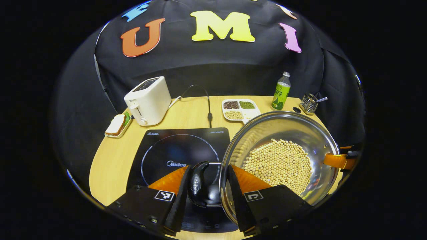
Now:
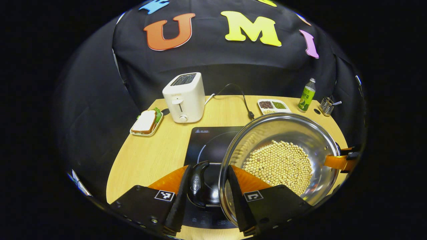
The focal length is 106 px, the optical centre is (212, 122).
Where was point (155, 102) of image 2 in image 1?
hidden
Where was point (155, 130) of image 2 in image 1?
[123, 132]
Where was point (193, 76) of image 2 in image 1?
[155, 81]
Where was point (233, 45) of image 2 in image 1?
[200, 45]
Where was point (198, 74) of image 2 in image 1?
[161, 78]
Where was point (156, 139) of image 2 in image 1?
[124, 140]
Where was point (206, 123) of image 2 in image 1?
[166, 125]
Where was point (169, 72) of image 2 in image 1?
[141, 77]
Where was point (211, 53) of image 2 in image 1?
[177, 56]
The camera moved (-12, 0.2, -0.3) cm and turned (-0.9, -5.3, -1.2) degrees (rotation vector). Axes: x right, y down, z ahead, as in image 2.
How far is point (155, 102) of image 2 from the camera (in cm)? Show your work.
Same point in image 1: hidden, so can't triangulate
Estimated depth ≈ 53.8 cm
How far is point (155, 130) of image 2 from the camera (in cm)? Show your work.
Same point in image 1: (123, 132)
Lens distortion: too large to triangulate
Estimated depth ≈ 35.6 cm
